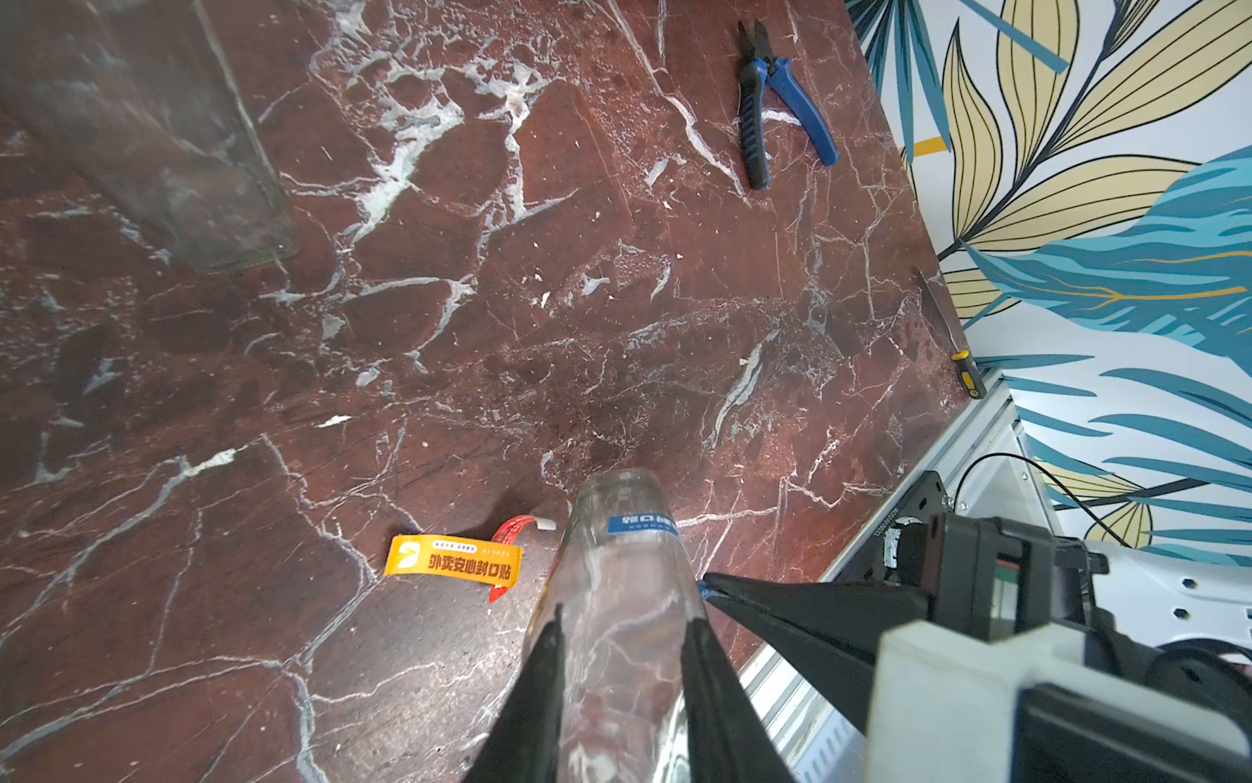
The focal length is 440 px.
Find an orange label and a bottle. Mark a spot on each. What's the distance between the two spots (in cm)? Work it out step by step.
Orange label: at (463, 558), depth ≈ 25.9 cm
Bottle: at (623, 705), depth ≈ 7.6 cm
Gap across the image ≈ 10.4 cm
Depth gap = 25.9 − 7.6 = 18.3 cm
Distance = √(gap across the image² + depth gap²) = √(10.4² + 18.3²) = 21.0 cm
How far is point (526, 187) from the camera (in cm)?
30.8
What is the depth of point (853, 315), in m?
0.461
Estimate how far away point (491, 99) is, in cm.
30.2
